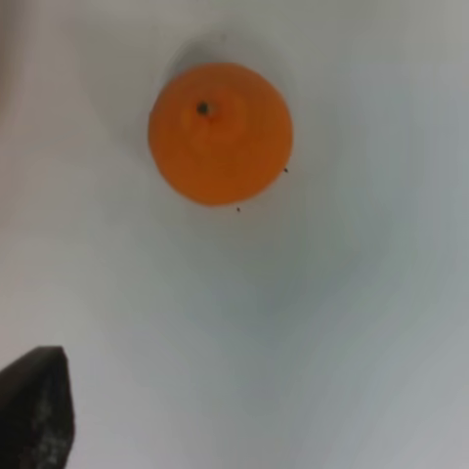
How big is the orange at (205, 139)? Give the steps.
Real size ≈ 8.5 cm
Edges: (157, 164), (283, 101)
Size in pixels = √((283 - 157)² + (164 - 101)²) = 141 px
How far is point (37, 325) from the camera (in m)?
0.370
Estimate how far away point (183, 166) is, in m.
0.326
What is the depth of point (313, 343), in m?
0.363
